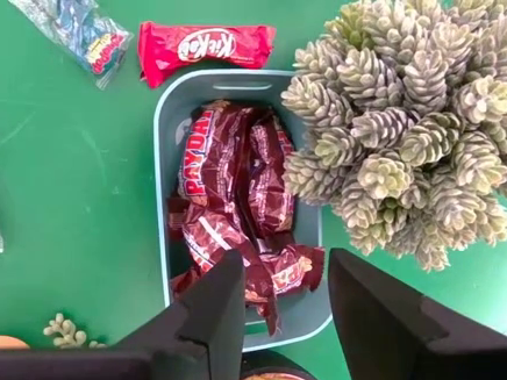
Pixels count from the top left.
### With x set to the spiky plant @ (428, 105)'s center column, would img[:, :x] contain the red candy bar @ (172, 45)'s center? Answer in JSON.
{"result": "yes"}

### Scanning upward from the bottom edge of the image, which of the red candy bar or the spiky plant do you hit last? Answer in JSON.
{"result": "the red candy bar"}

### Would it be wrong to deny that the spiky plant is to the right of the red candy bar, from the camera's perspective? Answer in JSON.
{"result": "yes"}

